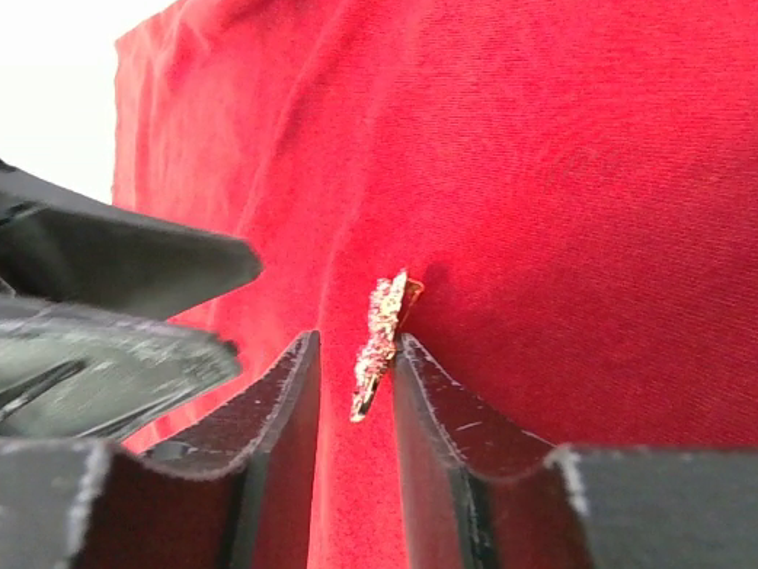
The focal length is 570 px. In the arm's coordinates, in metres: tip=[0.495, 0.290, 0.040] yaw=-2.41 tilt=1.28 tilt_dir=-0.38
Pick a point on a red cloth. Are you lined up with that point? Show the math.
Red cloth: at (559, 121)
Going straight down, the gripper lands at: (367, 343)
Error right in the picture ~ 0.057 m
Error up in the picture ~ 0.043 m
Picture right, in the arm's axes = (cos(yaw), sin(yaw)) = (cos(-2.41), sin(-2.41)) = (-0.744, -0.668)
Picture up, in the arm's axes = (-sin(yaw), cos(yaw)) = (0.668, -0.744)
Move = error right * picture right + error up * picture up = 0.057 * (-0.744, -0.668) + 0.043 * (0.668, -0.744) = (-0.014, -0.070) m
New position = tip + move = (0.495, 0.290) + (-0.014, -0.070) = (0.481, 0.220) m
Distance to move = sqrt((-0.014)**2 + (-0.070)**2) = 0.071 m
Lined up (within 0.02 m)? 0.071 >= 0.02, so no
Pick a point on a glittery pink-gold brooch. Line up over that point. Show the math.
Glittery pink-gold brooch: at (393, 296)
Going straight down, the gripper lands at: (367, 343)
Error right in the picture ~ 0.006 m
Error up in the picture ~ 0.012 m
Picture right, in the arm's axes = (cos(yaw), sin(yaw)) = (cos(-2.41), sin(-2.41)) = (-0.744, -0.668)
Picture up, in the arm's axes = (-sin(yaw), cos(yaw)) = (0.668, -0.744)
Move = error right * picture right + error up * picture up = 0.006 * (-0.744, -0.668) + 0.012 * (0.668, -0.744) = (0.004, -0.013) m
New position = tip + move = (0.495, 0.290) + (0.004, -0.013) = (0.499, 0.277) m
Distance to move = sqrt(0.004**2 + (-0.013)**2) = 0.014 m
Lined up to begin with (within 0.02 m)? 0.014 < 0.02, so yes
